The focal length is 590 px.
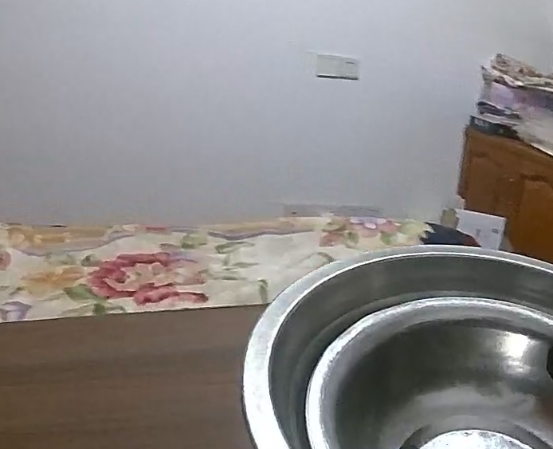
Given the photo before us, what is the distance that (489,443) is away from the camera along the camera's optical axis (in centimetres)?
19.3

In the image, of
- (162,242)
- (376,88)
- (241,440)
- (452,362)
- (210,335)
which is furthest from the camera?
(376,88)

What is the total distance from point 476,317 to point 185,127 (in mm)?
2029

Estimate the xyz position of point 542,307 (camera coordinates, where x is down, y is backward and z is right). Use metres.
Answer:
(0.031, -0.221, 0.106)

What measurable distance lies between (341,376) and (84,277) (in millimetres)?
1127

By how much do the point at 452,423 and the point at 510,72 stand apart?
2237 millimetres

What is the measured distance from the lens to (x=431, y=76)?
2299 mm

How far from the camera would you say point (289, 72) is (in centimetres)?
218.7

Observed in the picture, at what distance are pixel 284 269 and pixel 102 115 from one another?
3.658ft

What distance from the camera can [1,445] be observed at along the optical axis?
1.056 ft

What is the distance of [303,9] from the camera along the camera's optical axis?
212.9cm

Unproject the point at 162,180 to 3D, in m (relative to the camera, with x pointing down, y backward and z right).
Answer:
(-0.170, -2.202, -0.423)

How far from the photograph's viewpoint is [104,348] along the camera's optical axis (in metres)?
0.444

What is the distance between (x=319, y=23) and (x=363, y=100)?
34.9 cm

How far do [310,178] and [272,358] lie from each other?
7.134 feet

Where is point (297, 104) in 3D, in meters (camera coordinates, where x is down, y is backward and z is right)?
(-0.454, -2.229, 0.073)

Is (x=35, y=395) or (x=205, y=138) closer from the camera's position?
(x=35, y=395)

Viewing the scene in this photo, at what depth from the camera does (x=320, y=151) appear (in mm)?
2304

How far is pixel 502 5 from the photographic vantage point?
225.9cm

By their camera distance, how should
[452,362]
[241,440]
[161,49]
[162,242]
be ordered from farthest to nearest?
[161,49] > [162,242] > [241,440] > [452,362]

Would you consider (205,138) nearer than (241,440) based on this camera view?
No

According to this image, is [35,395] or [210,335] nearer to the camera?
[35,395]

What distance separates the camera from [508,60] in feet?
7.358
